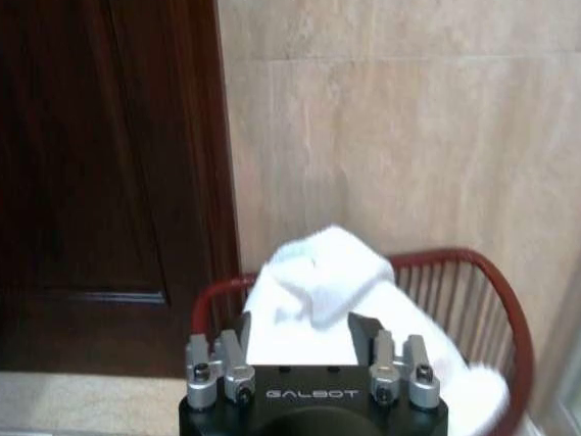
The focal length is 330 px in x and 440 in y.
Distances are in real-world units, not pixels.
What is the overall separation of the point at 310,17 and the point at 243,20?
0.084 metres

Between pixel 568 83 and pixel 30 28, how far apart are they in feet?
2.456

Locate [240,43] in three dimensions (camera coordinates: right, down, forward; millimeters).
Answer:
(-64, -168, 424)

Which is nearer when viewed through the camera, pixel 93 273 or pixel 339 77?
pixel 339 77

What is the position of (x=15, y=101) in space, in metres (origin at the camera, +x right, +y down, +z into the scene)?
(-0.461, -0.147, 0.545)

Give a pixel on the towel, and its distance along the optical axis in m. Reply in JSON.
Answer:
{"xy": [322, 270], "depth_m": 0.369}

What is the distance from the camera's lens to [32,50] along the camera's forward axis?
510 millimetres

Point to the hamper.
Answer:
(487, 276)

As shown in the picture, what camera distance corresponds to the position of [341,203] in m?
0.499

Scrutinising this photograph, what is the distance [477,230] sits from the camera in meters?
0.494

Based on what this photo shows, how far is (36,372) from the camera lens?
0.777 meters

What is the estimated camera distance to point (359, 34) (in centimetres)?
40.9

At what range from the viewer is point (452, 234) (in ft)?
1.638

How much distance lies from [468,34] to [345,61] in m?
0.145

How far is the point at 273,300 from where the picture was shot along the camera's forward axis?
36.5 cm

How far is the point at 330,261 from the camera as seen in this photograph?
375 mm

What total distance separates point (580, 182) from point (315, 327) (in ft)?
1.315

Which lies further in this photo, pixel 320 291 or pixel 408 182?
pixel 408 182

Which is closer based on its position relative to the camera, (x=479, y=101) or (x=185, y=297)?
(x=479, y=101)
